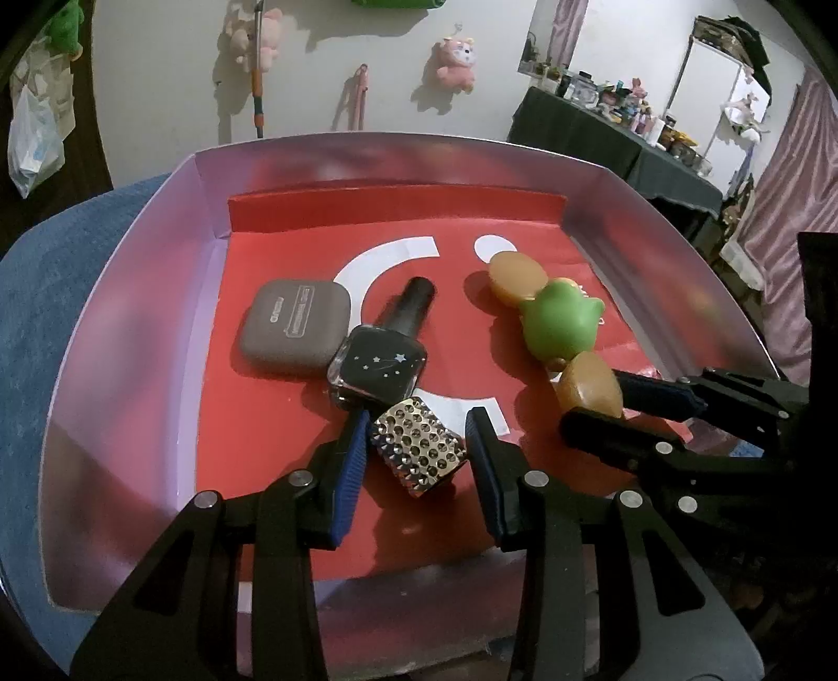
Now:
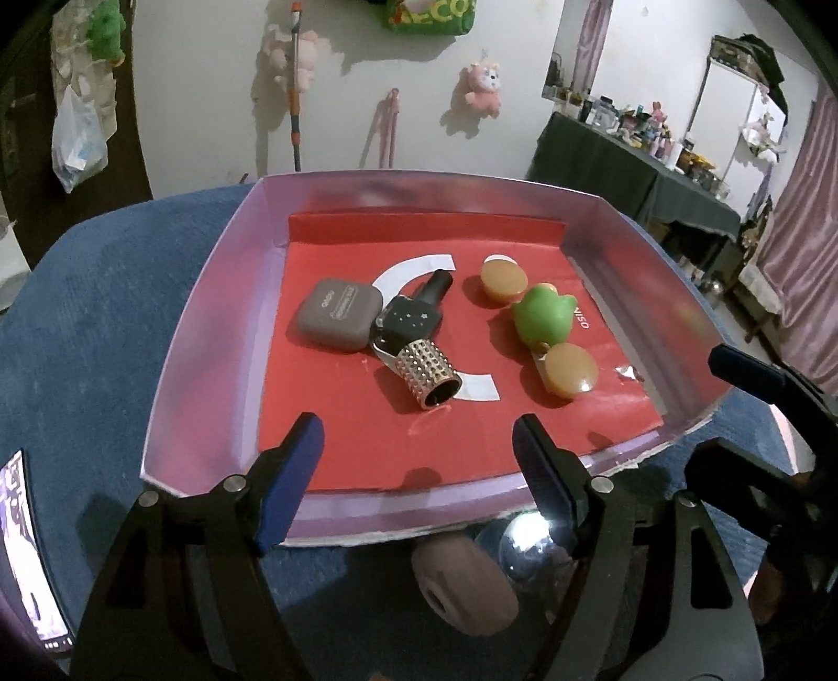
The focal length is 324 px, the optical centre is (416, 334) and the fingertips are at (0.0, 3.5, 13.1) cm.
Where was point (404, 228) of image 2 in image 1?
[373, 205]
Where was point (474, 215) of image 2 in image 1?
[457, 187]
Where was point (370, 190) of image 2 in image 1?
[330, 160]
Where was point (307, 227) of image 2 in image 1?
[251, 211]
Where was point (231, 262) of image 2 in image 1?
[150, 260]
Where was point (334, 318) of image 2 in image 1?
[287, 335]
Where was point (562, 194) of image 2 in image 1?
[560, 162]
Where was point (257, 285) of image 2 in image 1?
[190, 288]
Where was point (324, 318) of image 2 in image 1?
[274, 337]
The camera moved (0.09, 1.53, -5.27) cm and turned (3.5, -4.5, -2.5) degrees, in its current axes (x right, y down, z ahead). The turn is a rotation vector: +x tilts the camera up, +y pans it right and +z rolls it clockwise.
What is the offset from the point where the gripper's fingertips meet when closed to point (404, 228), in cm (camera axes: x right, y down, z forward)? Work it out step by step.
Same point in image 1: (373, 205)
Lens distortion: small
Without the rotation = (373, 205) rotated by (-3.5, 4.5, 2.5) degrees = (404, 227)
Disparity in y = 227 − 228 = -1 px, too small to triangulate
Depth by eye ≈ 26.2 cm
Right of the camera ≈ -1.0 cm
Down from the camera ≈ -9.0 cm
From the fingertips = (right, down, depth) − fingertips = (-1.0, -9.0, 26.2) − (0.0, 3.5, 13.1) = (-1.0, -12.5, 13.1) cm
Would closing now pinch that exact spot? no
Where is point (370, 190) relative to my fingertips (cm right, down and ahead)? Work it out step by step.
Same point in image 1: (330, 160)
Lens distortion: too large to triangulate
Depth by eye ≈ 23.7 cm
Right of the camera ≈ -3.6 cm
Down from the camera ≈ -11.4 cm
From the fingertips = (right, down, depth) − fingertips = (-3.6, -11.4, 23.7) − (0.0, 3.5, 13.1) = (-3.6, -14.9, 10.6) cm
Would closing now pinch that exact spot? no
